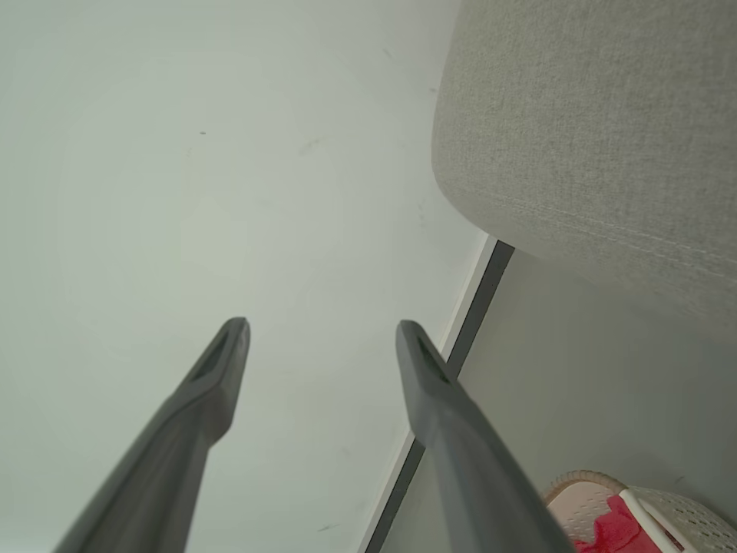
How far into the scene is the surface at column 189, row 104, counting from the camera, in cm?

about 55.4 cm

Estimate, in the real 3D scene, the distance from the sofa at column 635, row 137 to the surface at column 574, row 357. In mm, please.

about 494 mm

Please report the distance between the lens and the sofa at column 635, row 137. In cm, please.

about 18.4 cm

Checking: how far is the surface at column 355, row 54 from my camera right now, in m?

about 0.589 m

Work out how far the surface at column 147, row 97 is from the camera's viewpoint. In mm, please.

about 536 mm

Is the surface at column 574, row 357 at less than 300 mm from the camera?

no

